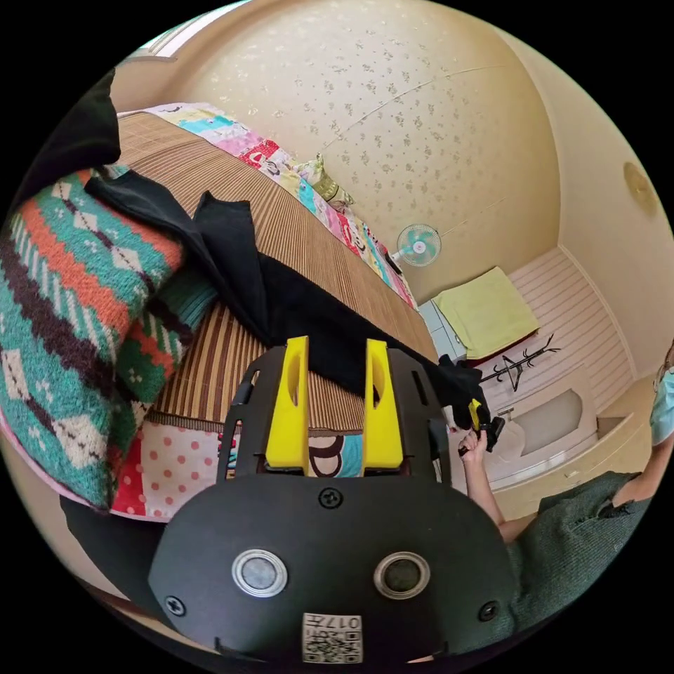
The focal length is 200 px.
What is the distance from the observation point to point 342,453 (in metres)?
0.294

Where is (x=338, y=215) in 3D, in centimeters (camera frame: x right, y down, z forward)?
(-0.7, -78.6, 107.5)

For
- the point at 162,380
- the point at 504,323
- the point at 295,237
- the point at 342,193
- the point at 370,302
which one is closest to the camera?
the point at 162,380

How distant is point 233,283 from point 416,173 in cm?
167.0

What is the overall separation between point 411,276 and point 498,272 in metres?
1.216

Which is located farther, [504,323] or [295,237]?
[504,323]

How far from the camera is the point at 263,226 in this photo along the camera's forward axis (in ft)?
1.390

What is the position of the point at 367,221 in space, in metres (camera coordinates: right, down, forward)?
(0.237, -1.018, 1.463)

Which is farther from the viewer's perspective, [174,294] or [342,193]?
[342,193]

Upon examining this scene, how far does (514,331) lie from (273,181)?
249.7 cm

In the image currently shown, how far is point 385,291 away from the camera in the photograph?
0.996m

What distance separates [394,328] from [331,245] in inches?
16.90

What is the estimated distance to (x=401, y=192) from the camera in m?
1.256

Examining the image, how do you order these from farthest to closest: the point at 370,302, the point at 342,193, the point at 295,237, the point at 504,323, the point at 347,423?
the point at 504,323 → the point at 342,193 → the point at 370,302 → the point at 295,237 → the point at 347,423

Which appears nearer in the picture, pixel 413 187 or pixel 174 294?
pixel 174 294

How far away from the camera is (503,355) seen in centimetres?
185.5

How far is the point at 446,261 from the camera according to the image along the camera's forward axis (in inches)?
73.94

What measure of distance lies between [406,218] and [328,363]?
5.522 ft

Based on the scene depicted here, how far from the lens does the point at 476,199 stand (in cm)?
124.3

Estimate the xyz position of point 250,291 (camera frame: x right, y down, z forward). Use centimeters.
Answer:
(-12.4, -7.4, 25.8)

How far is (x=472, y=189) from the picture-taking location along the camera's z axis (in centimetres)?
117.3

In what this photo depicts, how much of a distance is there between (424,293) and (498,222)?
4.049ft

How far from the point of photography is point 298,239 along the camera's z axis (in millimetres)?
538
